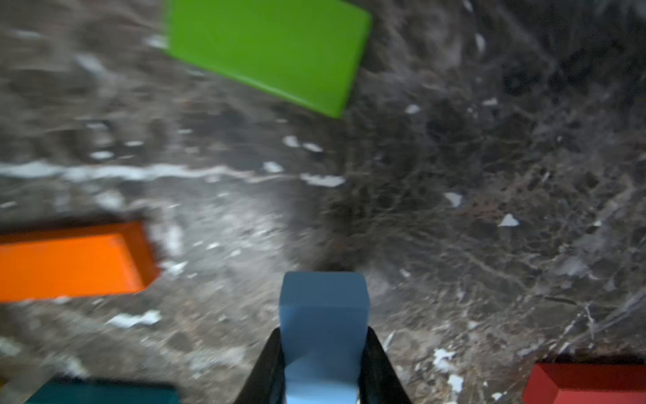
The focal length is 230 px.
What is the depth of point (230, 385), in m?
0.147
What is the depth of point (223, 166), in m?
0.098
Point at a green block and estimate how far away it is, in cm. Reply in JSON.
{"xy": [288, 46], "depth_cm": 6.9}
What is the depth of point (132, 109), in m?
0.092
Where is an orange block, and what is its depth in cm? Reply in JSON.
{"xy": [97, 260], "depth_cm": 10.1}
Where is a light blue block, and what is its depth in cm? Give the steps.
Location: (324, 299)
Endpoints: (281, 338), (365, 338)
Apparent size = 365 − 281 = 84 px
True size ≈ 2.8 cm
Depth = focal length × true size / apparent size = 230 × 2.8 / 84 = 7.7 cm
